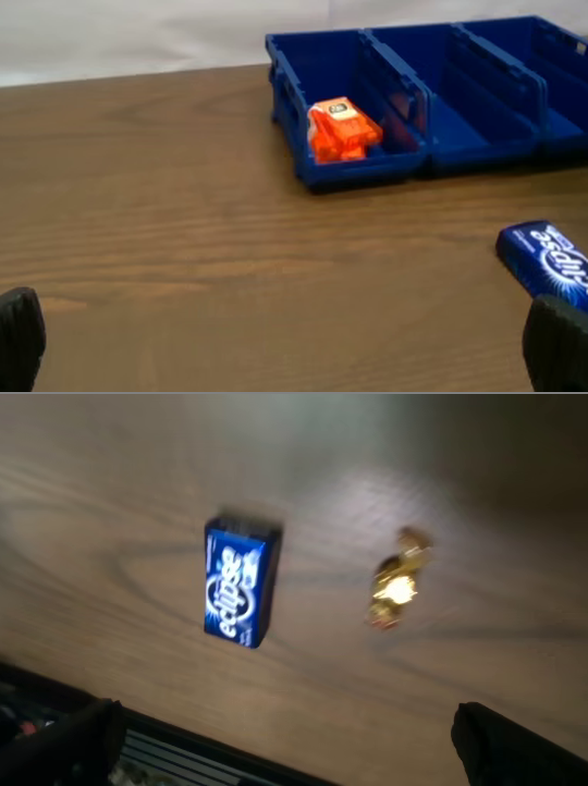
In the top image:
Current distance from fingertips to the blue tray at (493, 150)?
14.2 inches.
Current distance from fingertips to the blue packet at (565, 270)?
10.7 inches.
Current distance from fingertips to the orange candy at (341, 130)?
12.6 inches.
